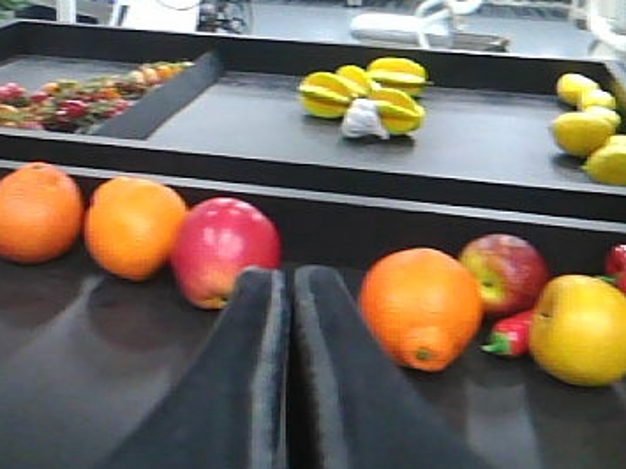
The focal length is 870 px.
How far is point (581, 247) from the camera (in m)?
0.81
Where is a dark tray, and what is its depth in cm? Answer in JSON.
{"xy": [230, 120], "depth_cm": 136.0}
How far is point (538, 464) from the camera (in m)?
0.58
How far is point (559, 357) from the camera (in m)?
0.66
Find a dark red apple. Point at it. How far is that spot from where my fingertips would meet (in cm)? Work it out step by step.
Where the fingertips would meet: at (287, 335), depth ≈ 12.0 cm
Dark red apple: at (508, 267), depth ≈ 74.1 cm
Ahead = object depth - fingertip depth = 74.1 - 12.0 = 62.1 cm
Right of the fingertips ≈ 18.8 cm
Down from the fingertips ≈ 9.6 cm
Straight-line distance = sqrt(ahead^2 + right^2 + down^2) = sqrt(62.1^2 + 18.8^2 + 9.6^2) = 65.6 cm
